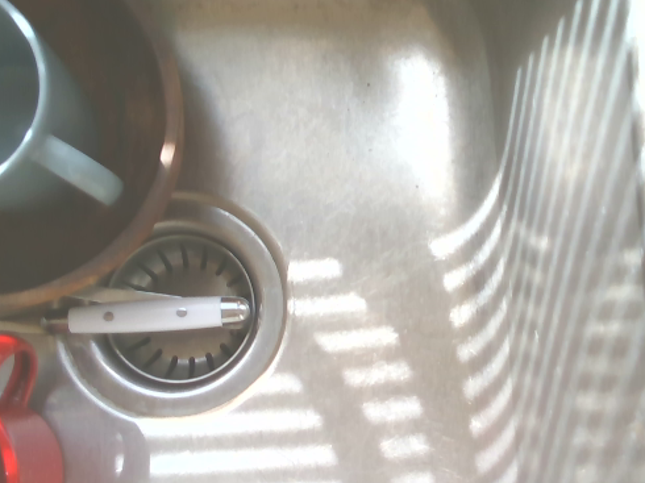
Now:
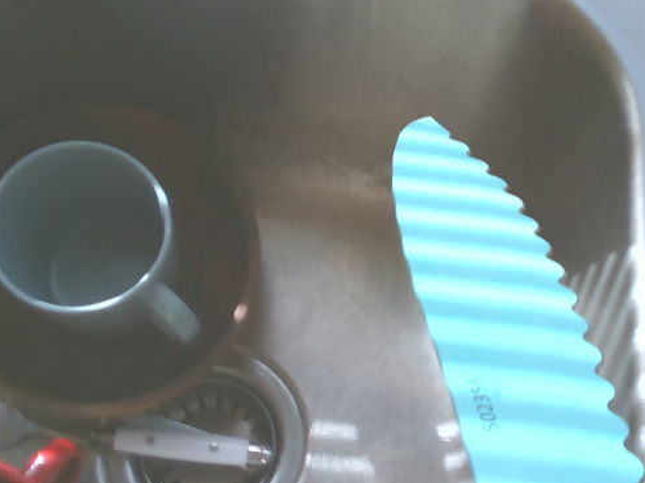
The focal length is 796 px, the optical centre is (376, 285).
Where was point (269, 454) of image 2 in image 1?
[246, 309]
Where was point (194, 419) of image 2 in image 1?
[161, 282]
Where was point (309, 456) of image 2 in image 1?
[292, 302]
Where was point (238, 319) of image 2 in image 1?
[167, 163]
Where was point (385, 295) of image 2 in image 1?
[346, 101]
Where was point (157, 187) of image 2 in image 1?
[17, 16]
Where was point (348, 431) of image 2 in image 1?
[330, 267]
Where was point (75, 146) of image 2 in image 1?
out of view
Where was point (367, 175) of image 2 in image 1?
out of view
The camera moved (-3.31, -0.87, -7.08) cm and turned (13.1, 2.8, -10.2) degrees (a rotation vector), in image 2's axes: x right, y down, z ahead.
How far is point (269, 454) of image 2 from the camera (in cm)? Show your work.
In image 1: (246, 309)
Lens distortion: small
With the camera's turn undone = (246, 309) rotated by (-13.1, -2.8, 10.2) degrees = (182, 467)
Parallax in x = 182 - 269 = -87 px
Pixels from centre = 182 - 376 = -194 px
Depth = (focal length * move right - pixels from centre * move ahead) / parallax = (796 * (-3.31) - (-194) * (-7.08)) / (-87) = (-2634.76 - 1373.52) / (-87) = -4008.28 / (-87) = 46.1 cm
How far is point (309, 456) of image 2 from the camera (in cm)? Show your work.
In image 1: (292, 302)
Lens distortion: small
With the camera's turn undone = (292, 302) rotated by (-13.1, -2.8, 10.2) degrees = (231, 468)
Parallax in x = 231 - 309 = -78 px
Pixels from centre = 231 - 376 = -145 px
Depth = (focal length * move right - pixels from centre * move ahead) / parallax = (796 * (-3.31) - (-145) * (-7.08)) / (-78) = (-2634.76 - 1026.6) / (-78) = -3661.36 / (-78) = 46.9 cm
